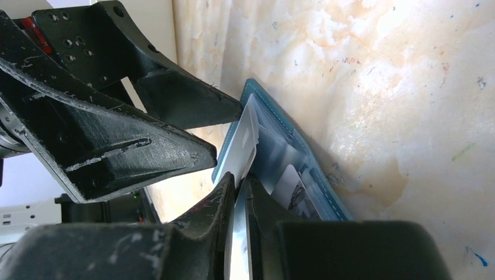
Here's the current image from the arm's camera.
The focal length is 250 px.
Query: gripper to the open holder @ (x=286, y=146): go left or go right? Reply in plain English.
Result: The open holder @ (x=286, y=146) lies to the gripper's right.
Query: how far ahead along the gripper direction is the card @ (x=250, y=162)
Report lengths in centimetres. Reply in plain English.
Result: The gripper's remaining advance to be level with the card @ (x=250, y=162) is 0.5 centimetres.
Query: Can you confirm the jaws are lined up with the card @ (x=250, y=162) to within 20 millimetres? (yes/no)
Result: Yes
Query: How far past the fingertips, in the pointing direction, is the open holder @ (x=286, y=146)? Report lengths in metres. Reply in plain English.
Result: The approach depth from the fingertips to the open holder @ (x=286, y=146) is about 0.010 metres.
